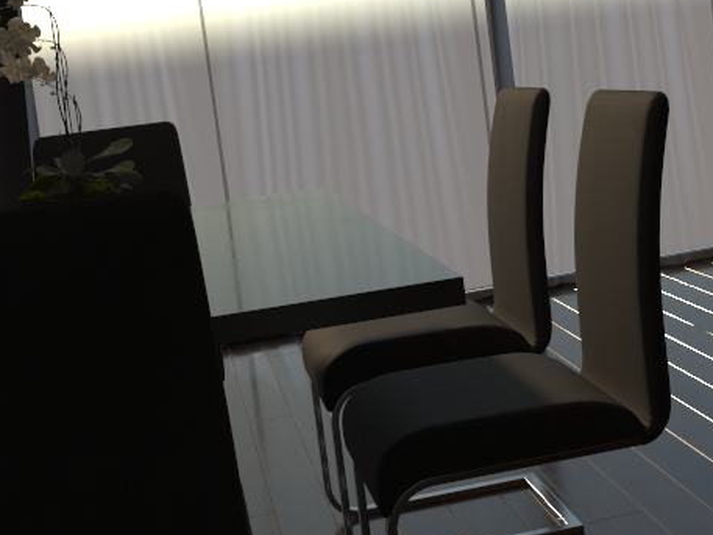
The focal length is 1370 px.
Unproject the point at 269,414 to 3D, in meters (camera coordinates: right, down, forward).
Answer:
(-0.27, 0.45, 4.40)

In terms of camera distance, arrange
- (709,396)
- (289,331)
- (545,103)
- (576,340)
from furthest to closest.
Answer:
(576,340)
(709,396)
(545,103)
(289,331)

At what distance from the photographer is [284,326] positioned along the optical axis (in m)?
1.89

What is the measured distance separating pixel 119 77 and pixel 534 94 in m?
2.68

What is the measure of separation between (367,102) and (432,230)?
23.0 inches

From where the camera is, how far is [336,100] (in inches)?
215

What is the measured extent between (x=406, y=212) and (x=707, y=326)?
1403 millimetres

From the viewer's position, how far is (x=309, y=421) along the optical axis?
13.9 ft

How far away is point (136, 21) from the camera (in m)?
5.24

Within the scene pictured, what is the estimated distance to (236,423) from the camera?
14.2ft

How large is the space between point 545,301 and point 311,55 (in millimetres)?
2657

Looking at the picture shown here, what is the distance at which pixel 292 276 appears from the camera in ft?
6.96

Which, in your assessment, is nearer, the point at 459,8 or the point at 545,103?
the point at 545,103

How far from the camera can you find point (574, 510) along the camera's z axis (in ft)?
10.3

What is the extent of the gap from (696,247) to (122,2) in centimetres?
263

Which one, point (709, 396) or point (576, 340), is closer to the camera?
point (709, 396)

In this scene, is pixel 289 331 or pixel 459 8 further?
pixel 459 8

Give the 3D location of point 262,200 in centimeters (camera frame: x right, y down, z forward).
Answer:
(-22, -16, 335)

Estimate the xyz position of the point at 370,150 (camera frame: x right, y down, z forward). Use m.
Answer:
(0.06, -0.47, 5.53)

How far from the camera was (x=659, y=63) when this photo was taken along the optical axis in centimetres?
574

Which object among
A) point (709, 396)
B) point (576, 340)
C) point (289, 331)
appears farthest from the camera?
point (576, 340)

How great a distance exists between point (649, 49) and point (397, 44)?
112cm

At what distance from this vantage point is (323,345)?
303 centimetres
